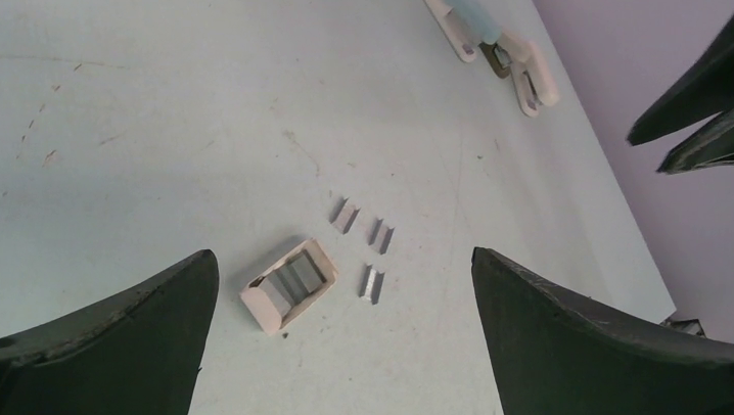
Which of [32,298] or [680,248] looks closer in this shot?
[32,298]

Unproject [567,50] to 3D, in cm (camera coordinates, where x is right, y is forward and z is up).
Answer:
(36.0, 80.2, 28.3)

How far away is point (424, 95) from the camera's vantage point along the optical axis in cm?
45.8

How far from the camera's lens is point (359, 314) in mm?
303

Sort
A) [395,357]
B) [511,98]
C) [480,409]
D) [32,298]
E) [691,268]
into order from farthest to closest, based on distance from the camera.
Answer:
[691,268] > [511,98] > [480,409] > [395,357] > [32,298]

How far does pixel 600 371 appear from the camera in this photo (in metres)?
0.076

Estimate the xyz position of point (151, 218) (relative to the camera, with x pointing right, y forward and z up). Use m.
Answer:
(-0.120, 0.238, -0.006)

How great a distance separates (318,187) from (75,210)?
15.6 centimetres

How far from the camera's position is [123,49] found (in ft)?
0.865

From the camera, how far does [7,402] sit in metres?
0.056

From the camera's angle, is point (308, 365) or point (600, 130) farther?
point (600, 130)

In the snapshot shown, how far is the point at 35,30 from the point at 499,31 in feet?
1.492

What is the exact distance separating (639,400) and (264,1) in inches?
14.76

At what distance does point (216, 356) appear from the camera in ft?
0.766

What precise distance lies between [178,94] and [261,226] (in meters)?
0.100

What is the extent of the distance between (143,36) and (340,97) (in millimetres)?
158

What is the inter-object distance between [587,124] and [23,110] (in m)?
0.751

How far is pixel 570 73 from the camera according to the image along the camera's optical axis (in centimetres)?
80.3

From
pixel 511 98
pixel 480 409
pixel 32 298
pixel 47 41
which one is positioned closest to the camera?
pixel 32 298

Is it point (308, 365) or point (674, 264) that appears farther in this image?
point (674, 264)

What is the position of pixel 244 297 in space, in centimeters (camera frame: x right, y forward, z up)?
(-6.8, 24.1, -5.0)

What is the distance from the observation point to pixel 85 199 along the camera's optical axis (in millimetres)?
220

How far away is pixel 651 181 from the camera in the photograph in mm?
726
